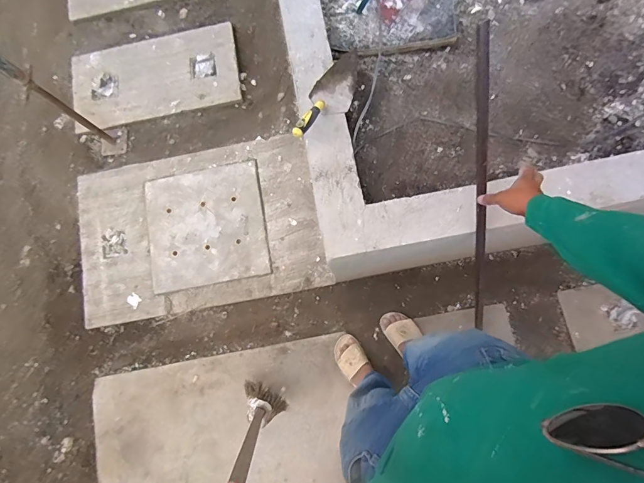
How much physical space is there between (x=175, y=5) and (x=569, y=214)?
195.5 cm

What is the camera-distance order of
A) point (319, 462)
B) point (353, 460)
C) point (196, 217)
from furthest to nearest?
point (196, 217)
point (319, 462)
point (353, 460)

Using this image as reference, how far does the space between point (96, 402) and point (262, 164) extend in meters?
1.143

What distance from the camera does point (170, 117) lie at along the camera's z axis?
1.667 metres

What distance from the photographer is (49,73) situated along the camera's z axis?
1750 millimetres

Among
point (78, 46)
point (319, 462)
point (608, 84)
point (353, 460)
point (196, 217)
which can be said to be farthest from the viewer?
point (78, 46)

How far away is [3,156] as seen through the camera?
1.661 metres

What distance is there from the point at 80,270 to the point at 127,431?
2.227 ft

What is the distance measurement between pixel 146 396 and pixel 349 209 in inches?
44.37

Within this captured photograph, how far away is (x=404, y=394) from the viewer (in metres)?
0.612

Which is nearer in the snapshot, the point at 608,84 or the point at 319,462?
the point at 608,84

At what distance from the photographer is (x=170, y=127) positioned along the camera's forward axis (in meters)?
1.665

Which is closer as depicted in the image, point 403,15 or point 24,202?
point 403,15

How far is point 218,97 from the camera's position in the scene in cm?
166.4

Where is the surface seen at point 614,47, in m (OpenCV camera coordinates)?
(0.811, -0.537, 1.044)

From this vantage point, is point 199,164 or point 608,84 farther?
point 199,164

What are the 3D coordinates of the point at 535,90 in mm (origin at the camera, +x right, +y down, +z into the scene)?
(606, -430, 1067)

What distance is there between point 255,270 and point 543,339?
1.123m

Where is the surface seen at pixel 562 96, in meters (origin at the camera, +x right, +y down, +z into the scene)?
(0.674, -0.406, 1.056)

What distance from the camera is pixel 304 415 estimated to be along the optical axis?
144.6 centimetres

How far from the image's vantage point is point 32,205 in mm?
1624

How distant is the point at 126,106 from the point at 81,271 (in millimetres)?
747

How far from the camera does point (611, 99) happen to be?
102.9 centimetres
